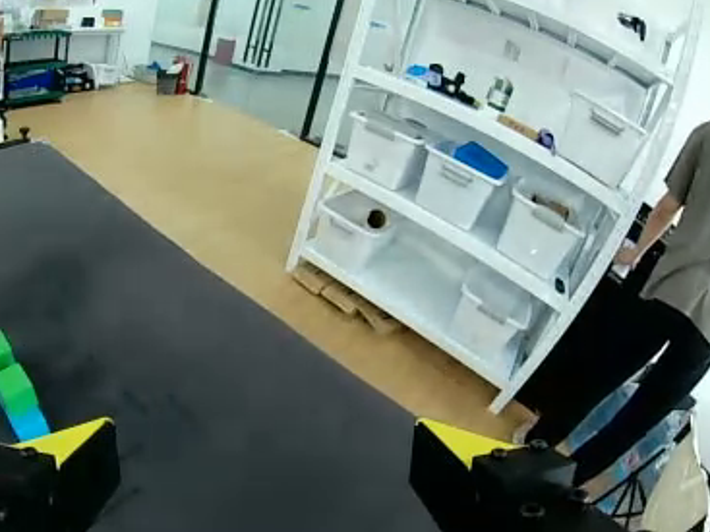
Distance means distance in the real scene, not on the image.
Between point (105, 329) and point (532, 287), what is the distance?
4.397 feet

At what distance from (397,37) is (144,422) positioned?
6.138 ft

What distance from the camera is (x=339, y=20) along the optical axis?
9.501 ft

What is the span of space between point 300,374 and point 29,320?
0.32m

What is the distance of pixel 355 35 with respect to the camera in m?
1.34

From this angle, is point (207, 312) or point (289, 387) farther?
point (207, 312)

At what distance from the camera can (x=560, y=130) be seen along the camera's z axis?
1526 millimetres

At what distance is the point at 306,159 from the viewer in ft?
10.33

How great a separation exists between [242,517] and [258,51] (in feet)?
12.66

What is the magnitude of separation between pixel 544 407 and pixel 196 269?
5.279 feet

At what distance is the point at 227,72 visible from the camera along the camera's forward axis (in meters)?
3.59

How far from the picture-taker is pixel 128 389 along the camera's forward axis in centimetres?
34.3

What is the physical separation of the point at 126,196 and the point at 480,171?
69.36 inches

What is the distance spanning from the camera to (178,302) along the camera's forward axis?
0.47m

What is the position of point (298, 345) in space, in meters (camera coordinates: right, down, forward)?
(-0.067, 0.096, 0.484)

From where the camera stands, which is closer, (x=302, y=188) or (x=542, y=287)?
(x=542, y=287)

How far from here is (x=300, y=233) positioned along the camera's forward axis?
5.848 ft

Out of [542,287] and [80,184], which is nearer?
[80,184]

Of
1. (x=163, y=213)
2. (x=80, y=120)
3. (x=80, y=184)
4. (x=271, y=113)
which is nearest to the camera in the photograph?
(x=80, y=184)

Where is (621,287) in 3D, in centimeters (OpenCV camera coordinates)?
(102.9, 6.6, 131.7)

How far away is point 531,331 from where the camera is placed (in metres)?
1.70

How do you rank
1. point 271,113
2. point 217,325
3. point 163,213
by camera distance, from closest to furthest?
point 217,325 < point 163,213 < point 271,113

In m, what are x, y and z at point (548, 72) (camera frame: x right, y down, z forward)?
(0.853, -0.808, 1.460)
